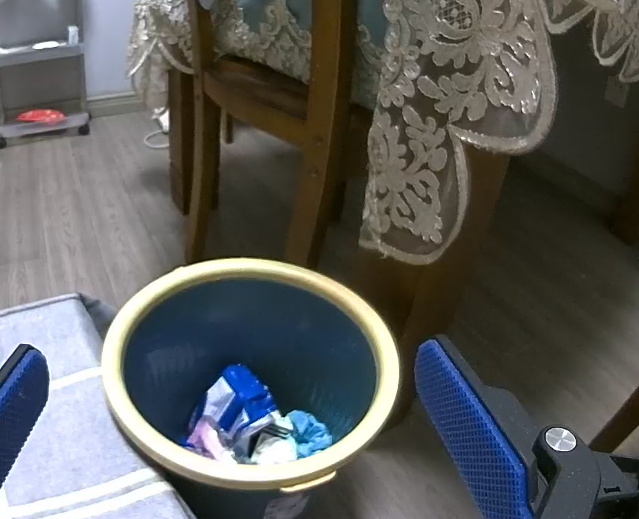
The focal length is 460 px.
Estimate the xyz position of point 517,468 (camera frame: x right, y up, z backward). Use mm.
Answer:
(38, -38, -73)

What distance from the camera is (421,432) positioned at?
65.4 centimetres

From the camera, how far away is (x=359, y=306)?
0.460 m

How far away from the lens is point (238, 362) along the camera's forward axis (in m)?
0.549

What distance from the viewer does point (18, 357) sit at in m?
0.088

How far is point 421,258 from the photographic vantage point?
0.430m

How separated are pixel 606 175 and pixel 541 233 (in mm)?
441

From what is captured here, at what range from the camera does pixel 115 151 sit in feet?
4.238

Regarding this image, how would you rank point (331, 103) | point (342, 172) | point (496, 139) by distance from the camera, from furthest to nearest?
point (342, 172) > point (331, 103) > point (496, 139)

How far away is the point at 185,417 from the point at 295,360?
15.5cm

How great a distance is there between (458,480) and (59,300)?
1.891ft

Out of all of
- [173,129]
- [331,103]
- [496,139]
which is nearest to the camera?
[496,139]

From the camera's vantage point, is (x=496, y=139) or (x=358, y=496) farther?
(x=358, y=496)

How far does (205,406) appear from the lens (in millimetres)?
522

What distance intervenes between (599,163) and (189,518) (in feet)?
5.302

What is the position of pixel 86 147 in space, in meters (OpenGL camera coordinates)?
(-0.739, 0.353, -1.297)

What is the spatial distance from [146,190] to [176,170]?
156mm

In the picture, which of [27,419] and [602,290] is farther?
[602,290]

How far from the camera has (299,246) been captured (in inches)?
23.25

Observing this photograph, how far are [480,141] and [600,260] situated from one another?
1.068 meters

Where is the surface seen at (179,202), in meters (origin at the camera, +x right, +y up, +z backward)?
(-0.329, 0.135, -1.045)

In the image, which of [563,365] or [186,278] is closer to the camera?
[186,278]

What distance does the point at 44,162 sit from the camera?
1187 mm
